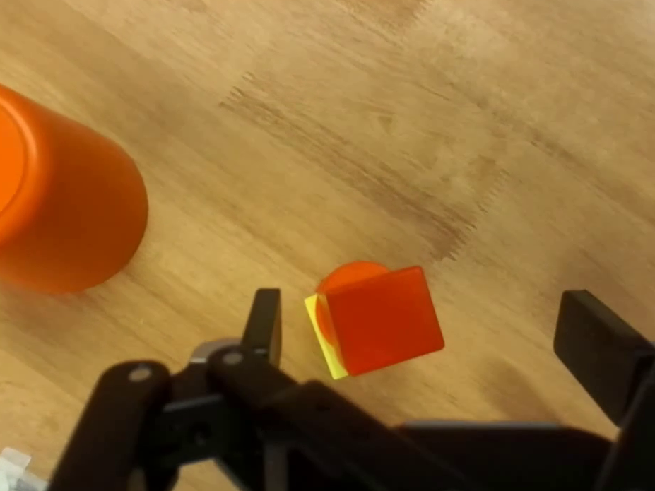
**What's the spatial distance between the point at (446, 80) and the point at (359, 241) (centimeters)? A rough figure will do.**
9 cm

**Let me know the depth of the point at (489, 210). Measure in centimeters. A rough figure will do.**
It's roughly 26 cm from the lens.

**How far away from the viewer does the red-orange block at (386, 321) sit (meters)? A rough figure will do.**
That's 0.16 m.

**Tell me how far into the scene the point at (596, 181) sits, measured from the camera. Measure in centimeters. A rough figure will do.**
Estimated at 26 cm.

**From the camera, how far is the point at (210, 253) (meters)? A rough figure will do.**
Depth: 0.24 m.

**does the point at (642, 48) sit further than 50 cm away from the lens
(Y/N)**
N

